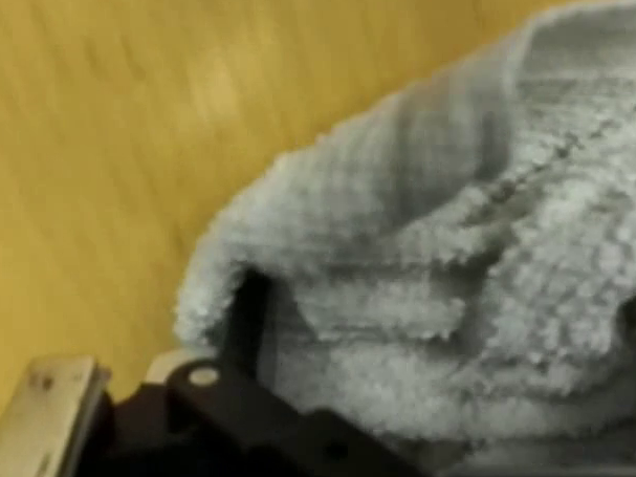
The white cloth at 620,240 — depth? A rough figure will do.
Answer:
13 centimeters.
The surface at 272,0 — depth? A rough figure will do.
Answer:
14 centimeters.
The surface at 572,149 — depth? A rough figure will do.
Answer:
14 centimeters.
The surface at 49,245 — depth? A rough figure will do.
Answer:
17 centimeters.
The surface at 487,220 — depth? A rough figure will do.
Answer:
14 centimeters.
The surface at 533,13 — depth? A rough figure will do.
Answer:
14 centimeters.
